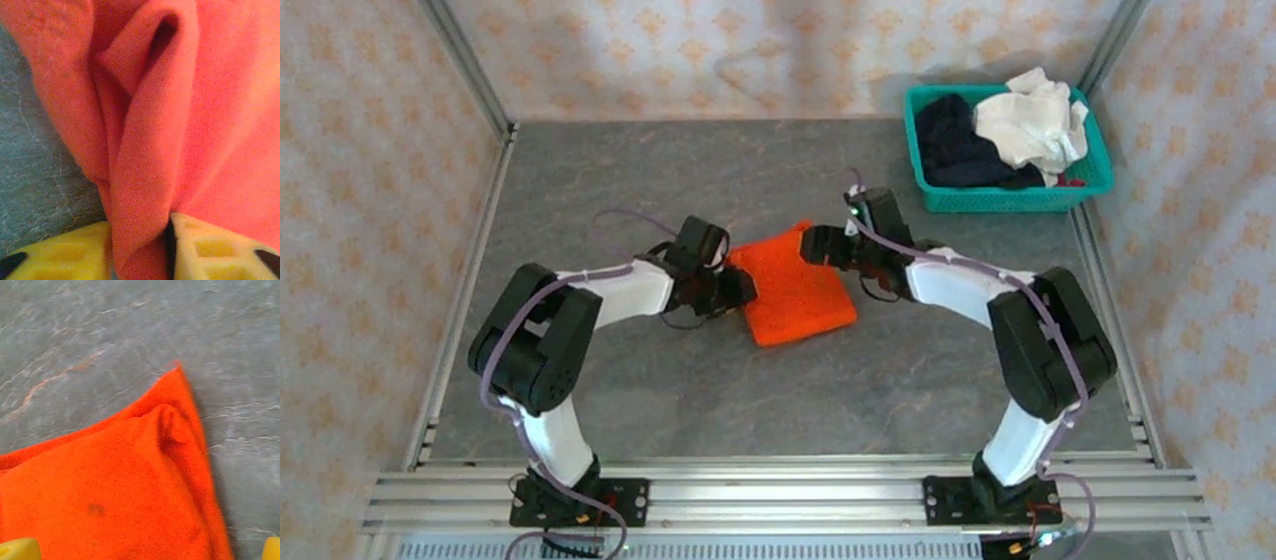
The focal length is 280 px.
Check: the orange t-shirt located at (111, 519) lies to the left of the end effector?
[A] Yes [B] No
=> A
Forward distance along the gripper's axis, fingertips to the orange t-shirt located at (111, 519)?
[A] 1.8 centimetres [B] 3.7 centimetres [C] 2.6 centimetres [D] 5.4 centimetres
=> D
